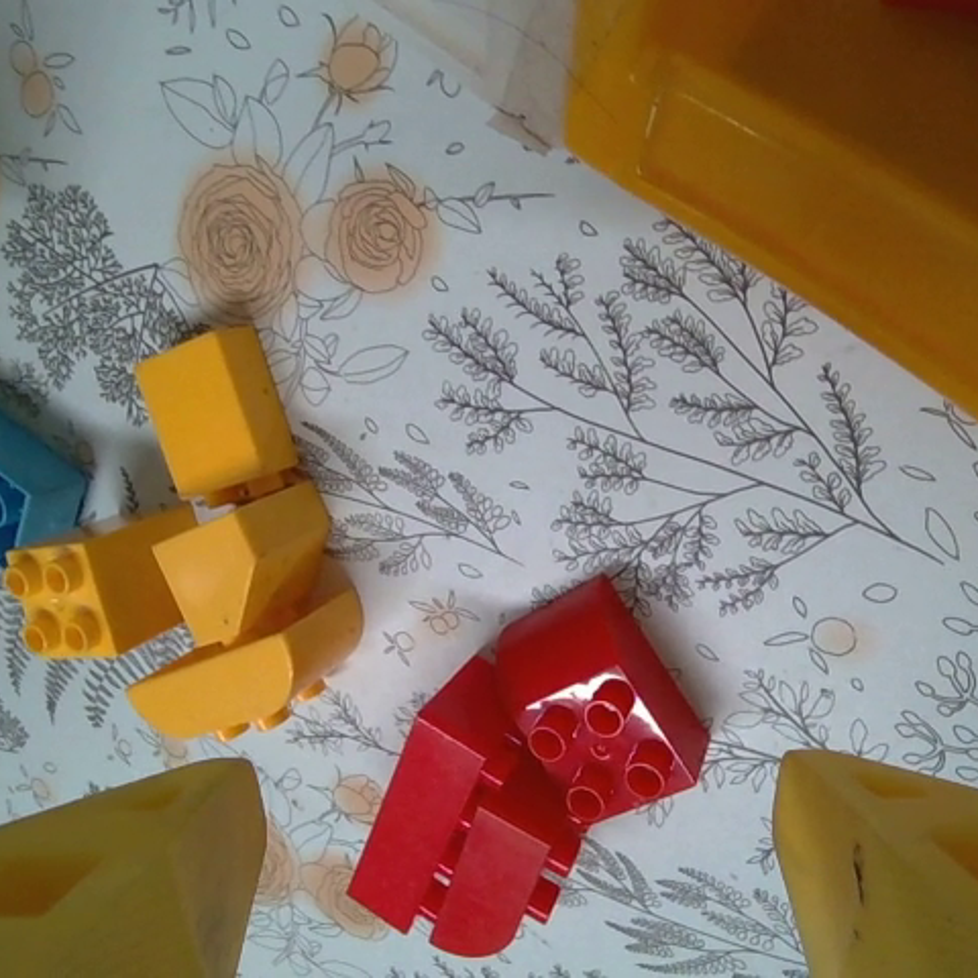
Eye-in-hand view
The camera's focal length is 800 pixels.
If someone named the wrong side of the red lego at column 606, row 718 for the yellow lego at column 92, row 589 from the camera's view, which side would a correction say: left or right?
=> left
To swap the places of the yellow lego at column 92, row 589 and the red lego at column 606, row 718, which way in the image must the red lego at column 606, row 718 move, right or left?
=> left
